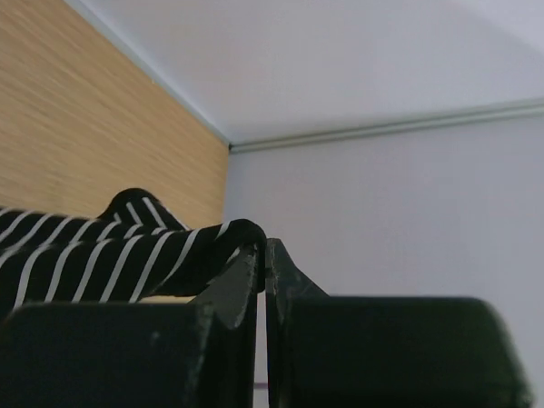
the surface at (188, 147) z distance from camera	0.852 metres
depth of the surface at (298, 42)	0.658 metres
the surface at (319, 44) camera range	0.661 metres
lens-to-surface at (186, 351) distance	0.032 metres
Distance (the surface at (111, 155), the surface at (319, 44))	0.432 metres
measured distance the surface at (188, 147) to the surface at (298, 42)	0.356 metres
